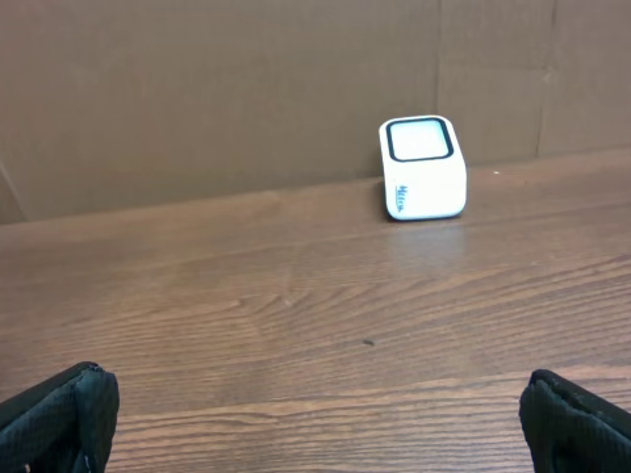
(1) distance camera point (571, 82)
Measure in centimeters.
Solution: 56.4cm
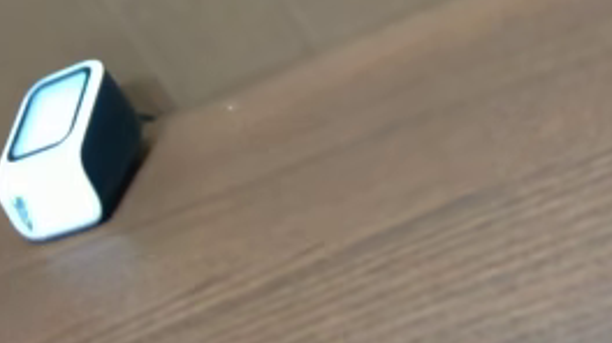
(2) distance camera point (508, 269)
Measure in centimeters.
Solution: 34.9cm
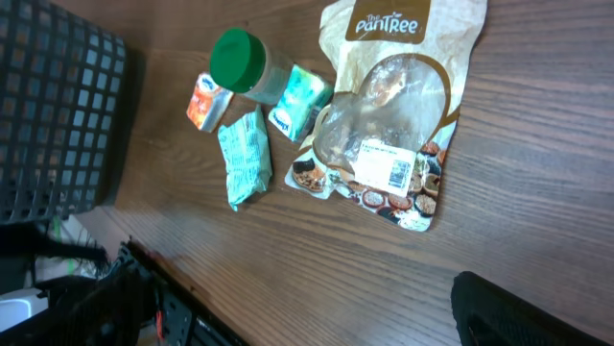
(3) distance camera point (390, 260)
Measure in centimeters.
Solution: 30.1cm
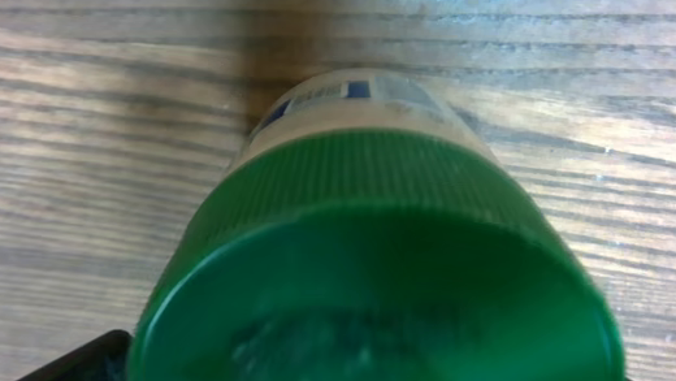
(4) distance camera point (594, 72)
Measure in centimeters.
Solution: 11.9cm
